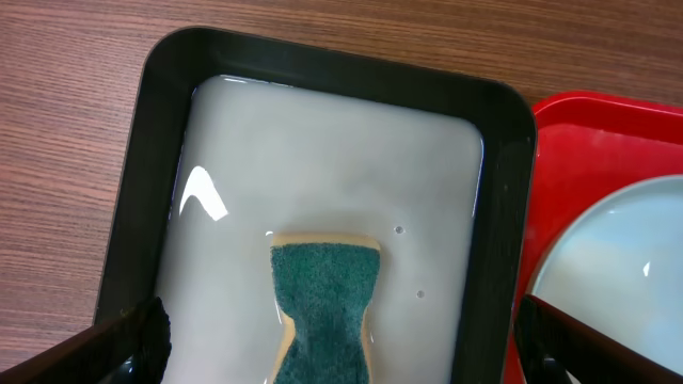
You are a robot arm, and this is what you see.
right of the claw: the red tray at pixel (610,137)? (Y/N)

Y

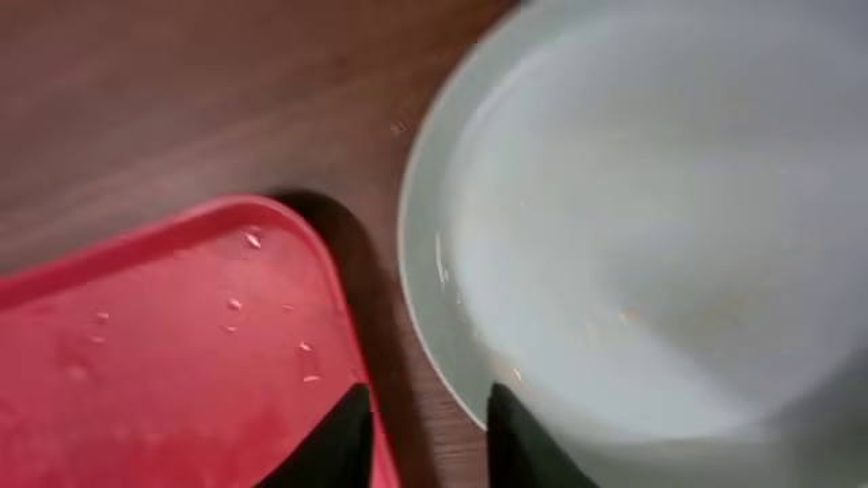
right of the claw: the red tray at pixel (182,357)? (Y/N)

N

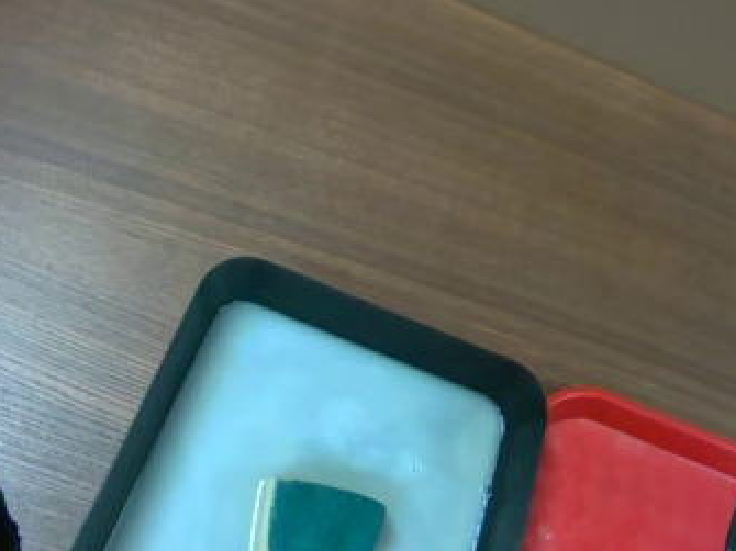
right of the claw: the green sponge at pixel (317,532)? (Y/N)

N

